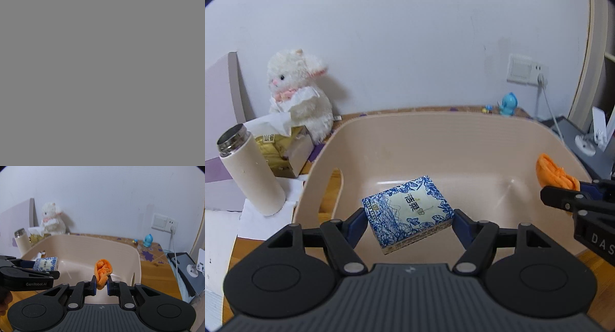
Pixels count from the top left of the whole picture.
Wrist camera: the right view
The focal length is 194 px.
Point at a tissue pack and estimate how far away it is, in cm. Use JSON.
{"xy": [408, 212], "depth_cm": 14.5}
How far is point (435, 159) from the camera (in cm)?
29.7
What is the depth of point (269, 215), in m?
0.26
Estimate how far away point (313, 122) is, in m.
0.38
